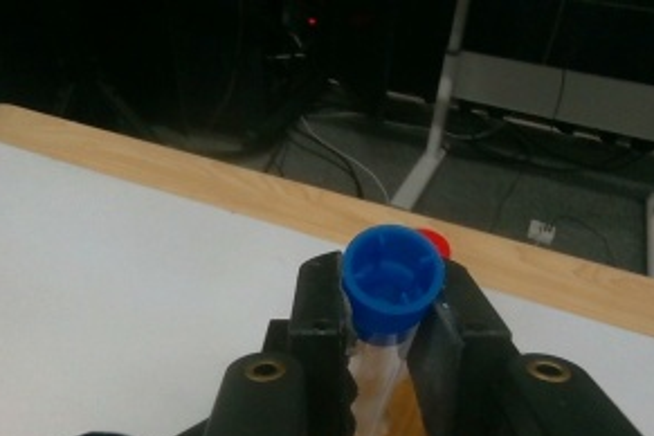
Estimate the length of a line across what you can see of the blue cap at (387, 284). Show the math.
Physical span ~ 1.5 cm
Edge pixels: (342, 284), (443, 284)
Apparent span = 443 - 342 = 101 px
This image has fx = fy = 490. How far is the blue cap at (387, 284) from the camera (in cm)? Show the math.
Depth = focal length * physical span / apparent span = 490 * 1.5 / 101 = 7.3 cm
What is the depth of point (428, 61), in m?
2.027
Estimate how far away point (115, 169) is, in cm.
49.8
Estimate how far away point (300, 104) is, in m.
1.955
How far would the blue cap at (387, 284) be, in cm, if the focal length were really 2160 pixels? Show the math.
Depth = focal length * physical span / apparent span = 2160 * 1.5 / 101 = 32.1 cm
